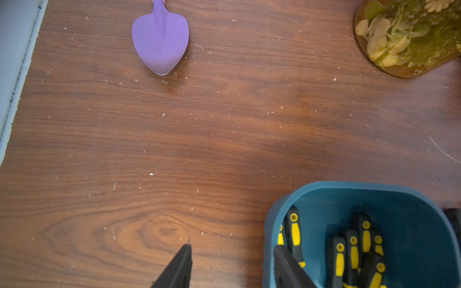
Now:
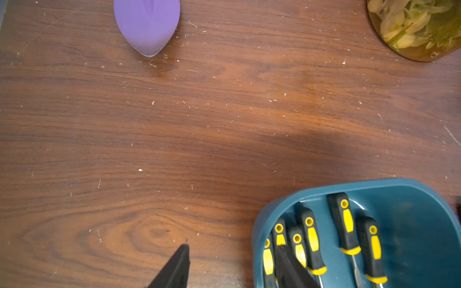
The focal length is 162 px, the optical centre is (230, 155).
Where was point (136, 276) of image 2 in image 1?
[145, 271]
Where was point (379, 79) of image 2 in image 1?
[367, 94]
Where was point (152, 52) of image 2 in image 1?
[164, 71]
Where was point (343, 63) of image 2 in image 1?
[334, 79]
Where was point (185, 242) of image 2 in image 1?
[187, 242]
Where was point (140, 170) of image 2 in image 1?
[151, 174]
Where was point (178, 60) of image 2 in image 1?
[186, 78]
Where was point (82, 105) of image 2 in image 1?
[101, 117]
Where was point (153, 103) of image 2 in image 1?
[163, 115]
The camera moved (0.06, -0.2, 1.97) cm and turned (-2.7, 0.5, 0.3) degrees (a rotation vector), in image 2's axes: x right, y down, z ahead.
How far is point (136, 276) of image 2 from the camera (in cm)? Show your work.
Same point in image 1: (145, 271)
Lens distortion: small, but non-square pixels can throw off triangulation
Depth by eye ≈ 15.8 cm
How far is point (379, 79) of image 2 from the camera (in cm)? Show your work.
Same point in image 1: (367, 94)
Lens distortion: small
With the camera's turn undone = (367, 94) rotated by (2.7, -0.5, -0.3) degrees = (367, 85)
Disparity in x = 367 − 379 = -12 px
Pixels from centre = 367 − 230 = 137 px
Depth = (focal length × move right − pixels from centre × move ahead) / disparity = (162 × 0.06 − 137 × 1.97) / (-12) = (9.72 − 269.89) / (-12) = -260.17 / (-12) = 21.7 cm
